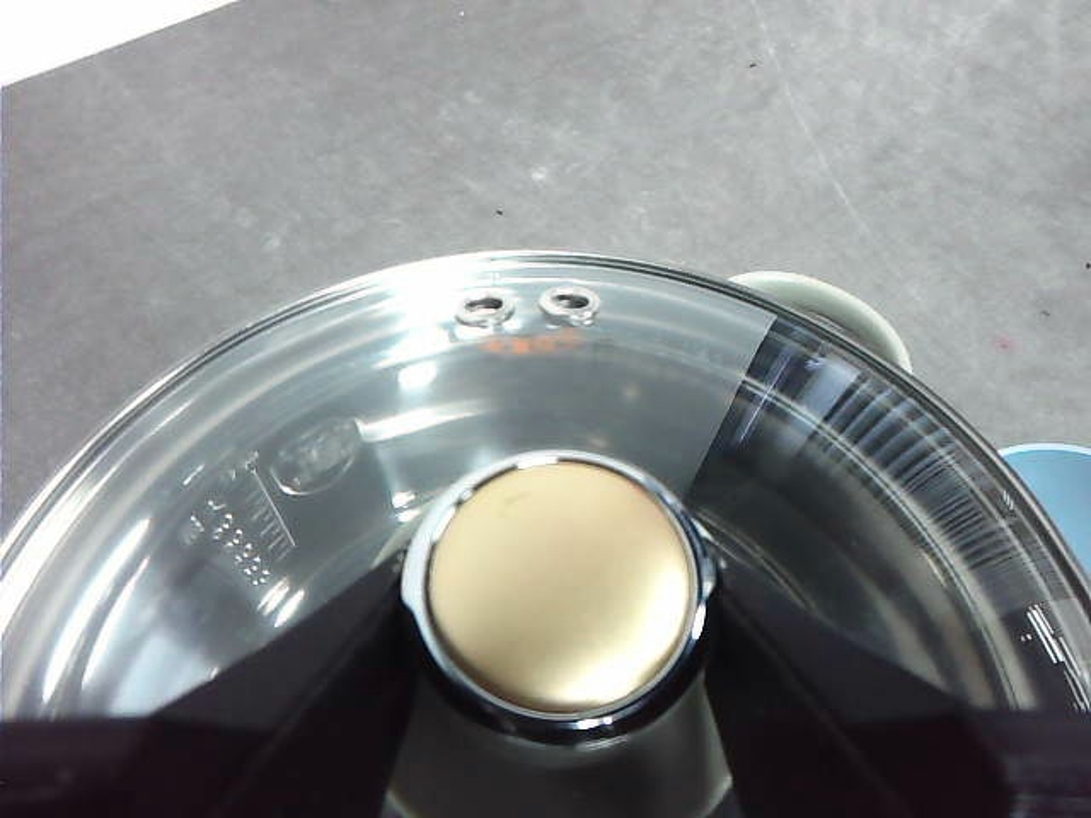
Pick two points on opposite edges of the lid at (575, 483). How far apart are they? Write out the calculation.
True size ≈ 21.9 cm
Endpoints: (48, 488), (1013, 479)
Size in pixels = √((1013 − 48)² + (488 − 479)²) = 965 px
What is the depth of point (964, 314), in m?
0.402
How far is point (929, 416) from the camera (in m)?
0.184
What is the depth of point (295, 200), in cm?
44.2
